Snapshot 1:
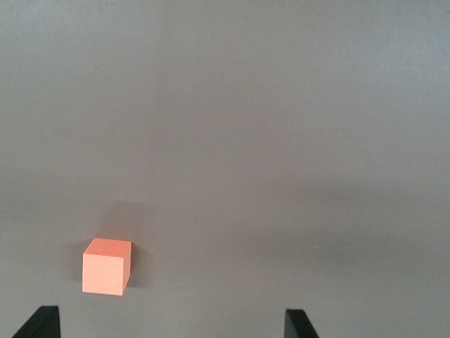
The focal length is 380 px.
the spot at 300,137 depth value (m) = 0.58
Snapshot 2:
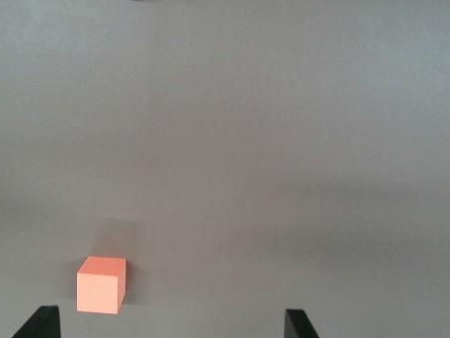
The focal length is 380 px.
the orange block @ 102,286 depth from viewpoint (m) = 0.54
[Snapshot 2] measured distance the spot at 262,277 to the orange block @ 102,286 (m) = 0.25
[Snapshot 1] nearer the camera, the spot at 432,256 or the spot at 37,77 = spot at 37,77
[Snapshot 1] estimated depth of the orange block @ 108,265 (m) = 0.55
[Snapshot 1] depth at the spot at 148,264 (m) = 0.61
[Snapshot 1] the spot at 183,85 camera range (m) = 0.55
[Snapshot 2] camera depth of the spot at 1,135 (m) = 0.54
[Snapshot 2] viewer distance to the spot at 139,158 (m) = 0.56
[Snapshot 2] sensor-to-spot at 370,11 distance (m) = 0.54
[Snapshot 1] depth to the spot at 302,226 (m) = 0.61
